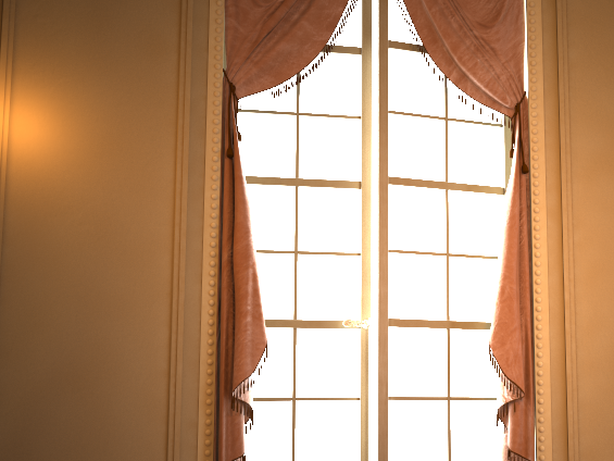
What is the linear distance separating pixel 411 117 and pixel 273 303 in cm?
102

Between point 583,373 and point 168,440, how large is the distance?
168 centimetres

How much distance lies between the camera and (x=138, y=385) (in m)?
3.73

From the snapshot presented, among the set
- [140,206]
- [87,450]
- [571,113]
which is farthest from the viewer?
[571,113]

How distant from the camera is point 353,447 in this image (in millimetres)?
4068

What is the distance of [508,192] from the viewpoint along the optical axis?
4060mm

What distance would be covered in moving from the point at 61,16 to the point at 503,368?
219 centimetres

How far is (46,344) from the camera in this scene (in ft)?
11.9

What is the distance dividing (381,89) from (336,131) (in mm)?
276

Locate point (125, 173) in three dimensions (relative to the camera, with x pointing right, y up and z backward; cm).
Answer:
(-69, 21, -387)

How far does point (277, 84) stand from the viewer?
4.14 m

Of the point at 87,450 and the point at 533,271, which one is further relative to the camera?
the point at 533,271

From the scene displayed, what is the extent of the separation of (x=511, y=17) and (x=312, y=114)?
98cm

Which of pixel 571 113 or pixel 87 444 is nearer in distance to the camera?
pixel 87 444

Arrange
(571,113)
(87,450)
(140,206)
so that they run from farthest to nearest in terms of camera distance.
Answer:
(571,113) → (140,206) → (87,450)

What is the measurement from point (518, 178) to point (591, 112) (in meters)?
0.45

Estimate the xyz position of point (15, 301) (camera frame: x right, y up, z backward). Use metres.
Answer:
(-1.03, -0.26, -3.62)

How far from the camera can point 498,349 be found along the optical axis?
12.7 ft

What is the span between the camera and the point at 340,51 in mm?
4417

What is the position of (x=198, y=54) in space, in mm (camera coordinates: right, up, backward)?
(-430, 707, -4069)

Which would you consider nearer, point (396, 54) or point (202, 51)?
point (202, 51)

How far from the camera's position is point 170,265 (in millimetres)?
3864

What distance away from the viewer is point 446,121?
4334 millimetres
